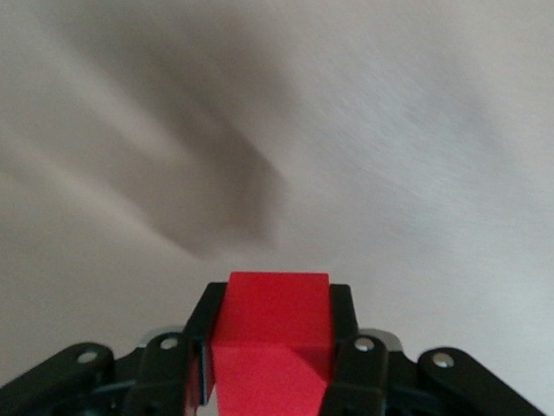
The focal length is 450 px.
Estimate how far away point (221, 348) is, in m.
0.124
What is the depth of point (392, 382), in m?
0.108
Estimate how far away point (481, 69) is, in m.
0.166
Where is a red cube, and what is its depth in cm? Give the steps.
Position in the image: (271, 349)
Endpoints: (213, 350), (331, 350)
Size in pixels = 331 − 213 = 118 px
True size ≈ 3.3 cm
Depth = focal length × true size ÷ size in pixels = 450 × 3.3 ÷ 118 = 12.6 cm
